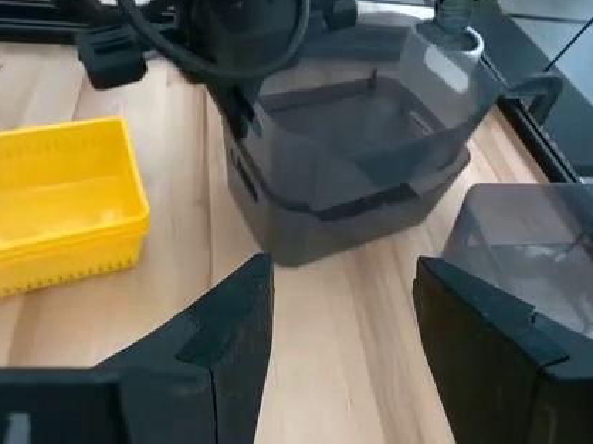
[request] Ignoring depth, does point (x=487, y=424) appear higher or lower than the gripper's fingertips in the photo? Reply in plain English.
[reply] In the photo, point (x=487, y=424) appears lower than the gripper's fingertips.
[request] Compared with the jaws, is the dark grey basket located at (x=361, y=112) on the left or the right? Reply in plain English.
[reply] The side of the gripper that the dark grey basket located at (x=361, y=112) is on is the right.
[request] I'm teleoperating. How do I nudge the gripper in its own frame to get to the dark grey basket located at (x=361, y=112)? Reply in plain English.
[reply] Using the gripper's own axes, the move from the fingertips to the dark grey basket located at (x=361, y=112) is 4.3 cm right, 3.4 cm down and 36.9 cm forward.
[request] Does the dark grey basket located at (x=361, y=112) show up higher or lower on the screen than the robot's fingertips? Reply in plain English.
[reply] In the 2D image, the dark grey basket located at (x=361, y=112) appears higher than the robot's fingertips.
